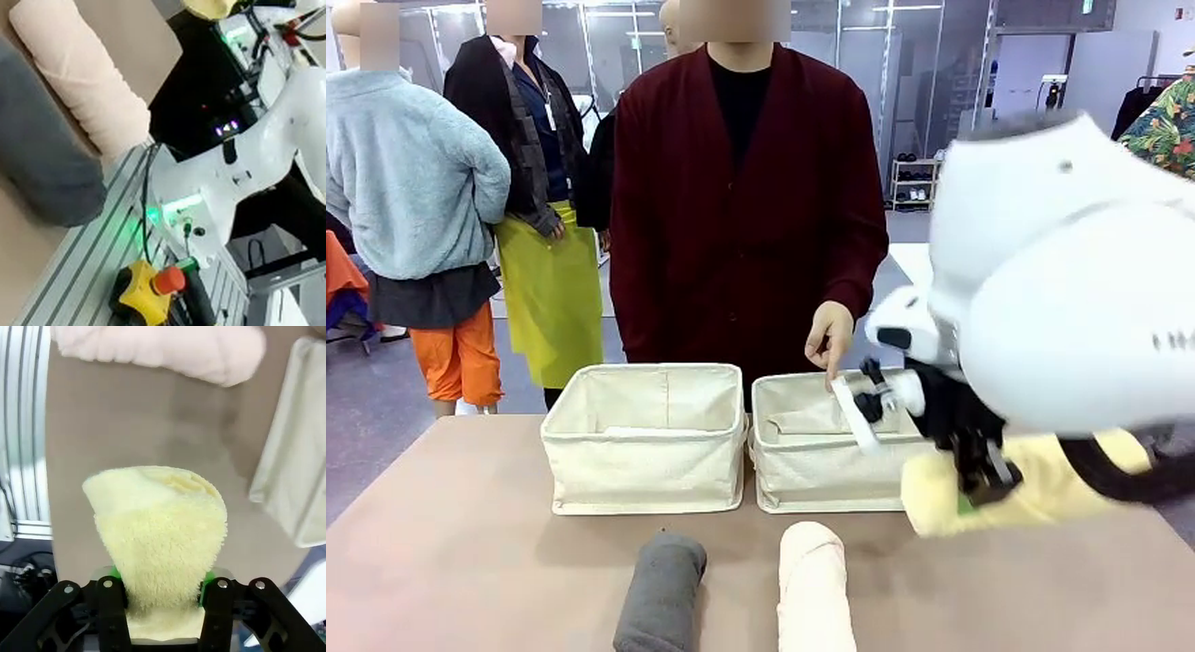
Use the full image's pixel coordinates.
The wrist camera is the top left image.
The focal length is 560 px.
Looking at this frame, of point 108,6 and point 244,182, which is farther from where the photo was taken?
point 244,182

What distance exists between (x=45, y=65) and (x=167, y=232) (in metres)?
0.48

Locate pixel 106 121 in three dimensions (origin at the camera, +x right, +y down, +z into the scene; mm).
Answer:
(-65, -48, 649)

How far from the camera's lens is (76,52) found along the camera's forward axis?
627 mm

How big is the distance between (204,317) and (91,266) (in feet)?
0.83

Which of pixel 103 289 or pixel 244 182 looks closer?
pixel 103 289

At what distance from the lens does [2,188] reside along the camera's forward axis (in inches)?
20.09

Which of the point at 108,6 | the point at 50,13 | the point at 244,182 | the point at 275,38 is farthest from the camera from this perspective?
the point at 275,38

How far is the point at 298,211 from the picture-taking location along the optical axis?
2.35 metres

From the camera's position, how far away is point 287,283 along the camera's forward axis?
50.73 inches

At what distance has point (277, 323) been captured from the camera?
123.1 cm

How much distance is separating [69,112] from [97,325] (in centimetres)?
30.6

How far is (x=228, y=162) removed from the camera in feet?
3.32

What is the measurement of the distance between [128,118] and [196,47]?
1447 mm

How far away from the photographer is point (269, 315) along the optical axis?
1.21 m

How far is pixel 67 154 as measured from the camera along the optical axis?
50.3 cm

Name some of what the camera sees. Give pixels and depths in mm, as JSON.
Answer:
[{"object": "red button", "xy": [146, 292], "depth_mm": 811}]

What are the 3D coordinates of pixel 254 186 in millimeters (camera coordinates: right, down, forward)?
(164, 41, 1010)
